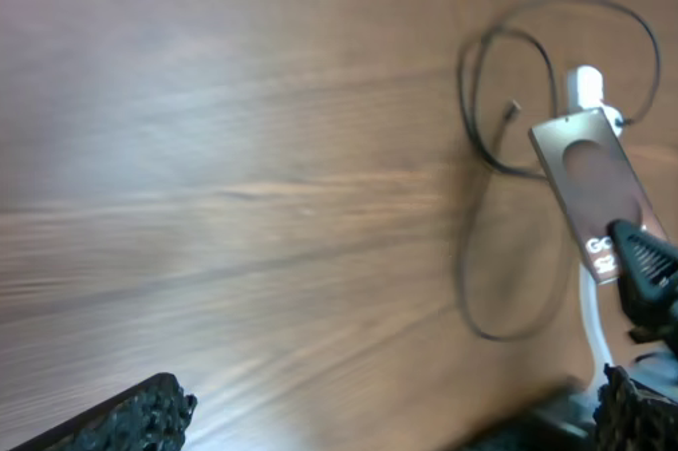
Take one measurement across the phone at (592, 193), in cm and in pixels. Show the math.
True size ≈ 7.9 cm
Edges: (563, 208), (635, 173)
Apparent size = √((635 - 563)² + (208 - 173)²) = 80 px
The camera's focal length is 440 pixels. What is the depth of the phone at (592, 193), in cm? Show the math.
Depth = focal length × true size / apparent size = 440 × 7.9 / 80 = 43.5 cm
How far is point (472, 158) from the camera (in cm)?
54.9
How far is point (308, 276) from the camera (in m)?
0.435
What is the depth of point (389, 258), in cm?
49.0
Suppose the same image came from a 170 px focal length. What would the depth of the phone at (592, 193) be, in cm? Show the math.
Depth = focal length × true size / apparent size = 170 × 7.9 / 80 = 16.8 cm
